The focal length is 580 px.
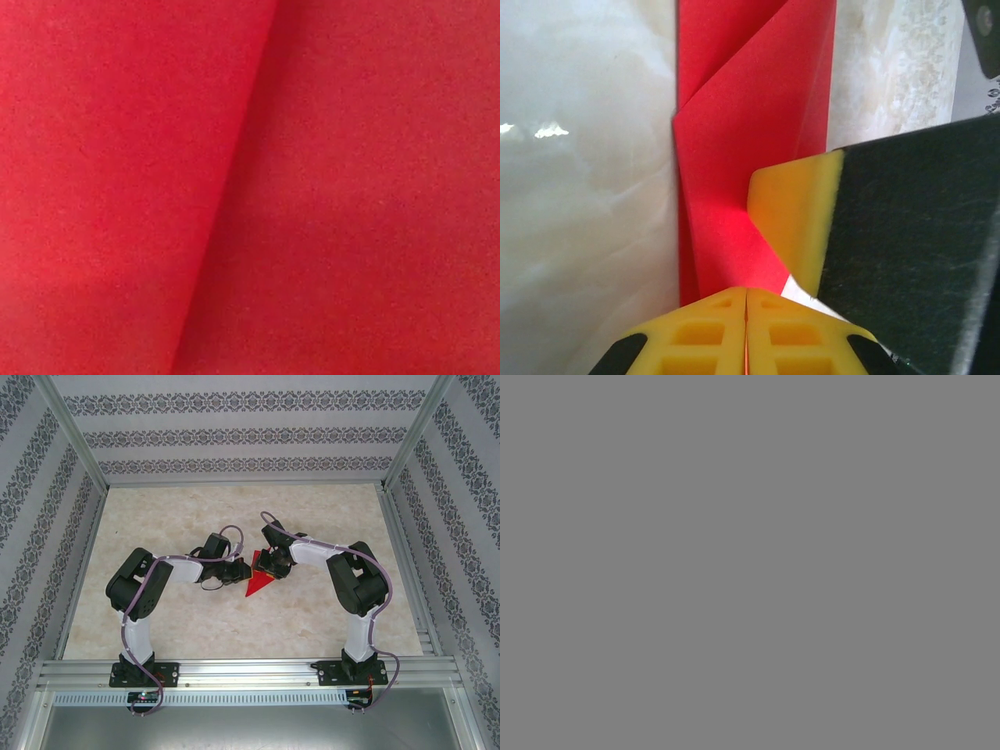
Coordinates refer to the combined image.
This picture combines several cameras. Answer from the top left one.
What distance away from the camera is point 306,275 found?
7.0cm

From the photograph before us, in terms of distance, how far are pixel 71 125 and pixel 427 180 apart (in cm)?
4.2

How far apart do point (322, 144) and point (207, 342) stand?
0.030 meters

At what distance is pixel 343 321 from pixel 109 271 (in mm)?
31

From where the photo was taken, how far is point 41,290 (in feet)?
0.257

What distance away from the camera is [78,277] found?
0.076 metres

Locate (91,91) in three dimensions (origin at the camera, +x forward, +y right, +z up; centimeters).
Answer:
(6.9, -1.9, 1.2)

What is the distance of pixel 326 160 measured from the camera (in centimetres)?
6.6

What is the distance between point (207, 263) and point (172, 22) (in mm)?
30

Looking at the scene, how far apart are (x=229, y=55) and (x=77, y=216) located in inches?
1.13

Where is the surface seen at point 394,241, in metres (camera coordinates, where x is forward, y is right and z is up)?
(0.067, 0.016, -0.006)

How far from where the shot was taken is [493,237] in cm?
6.4

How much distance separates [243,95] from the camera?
0.220 feet

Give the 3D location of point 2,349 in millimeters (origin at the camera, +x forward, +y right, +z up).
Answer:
(83, -38, -25)

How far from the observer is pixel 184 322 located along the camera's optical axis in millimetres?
77

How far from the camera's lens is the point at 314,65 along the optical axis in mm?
64

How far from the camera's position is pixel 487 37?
0.197 feet

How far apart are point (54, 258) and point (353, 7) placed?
0.159 ft
